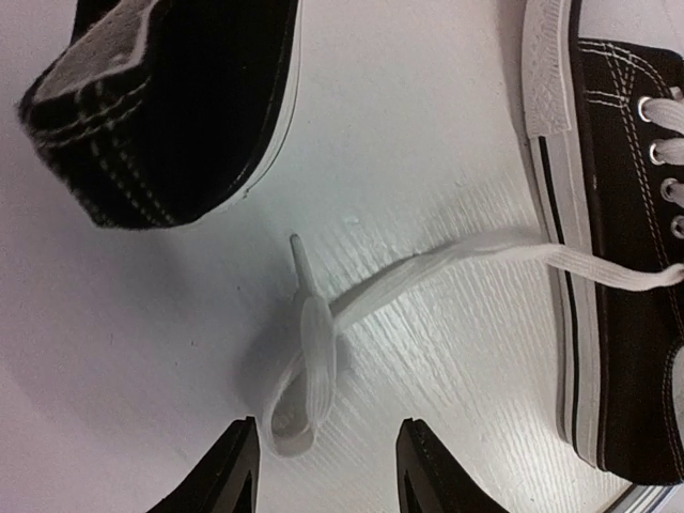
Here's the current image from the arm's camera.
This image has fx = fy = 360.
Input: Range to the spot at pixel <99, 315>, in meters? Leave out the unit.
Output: 0.104
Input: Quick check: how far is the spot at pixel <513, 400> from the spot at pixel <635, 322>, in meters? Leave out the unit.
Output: 0.063
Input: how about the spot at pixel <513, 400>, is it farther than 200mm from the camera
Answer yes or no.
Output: No
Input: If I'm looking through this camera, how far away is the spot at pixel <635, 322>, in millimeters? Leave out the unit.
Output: 103
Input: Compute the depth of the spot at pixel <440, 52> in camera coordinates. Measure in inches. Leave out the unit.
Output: 4.4
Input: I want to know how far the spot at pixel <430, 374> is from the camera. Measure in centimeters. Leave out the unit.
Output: 12.8
